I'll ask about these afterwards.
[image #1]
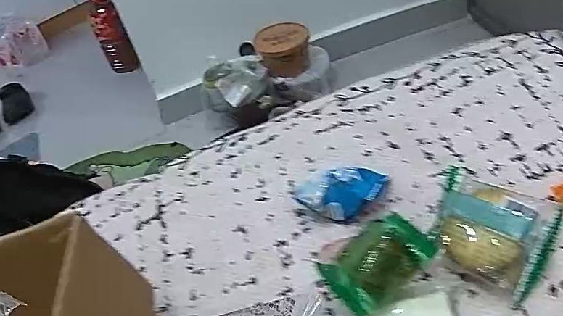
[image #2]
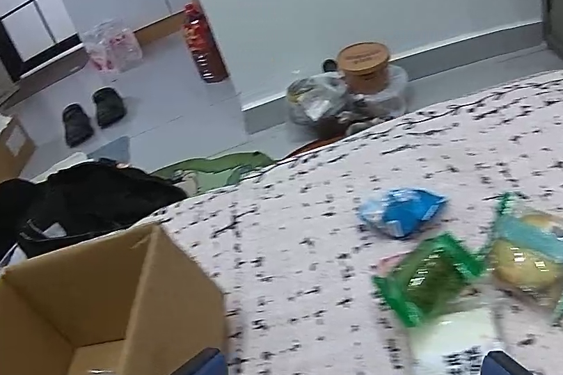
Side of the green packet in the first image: right.
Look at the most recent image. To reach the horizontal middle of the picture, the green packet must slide left.
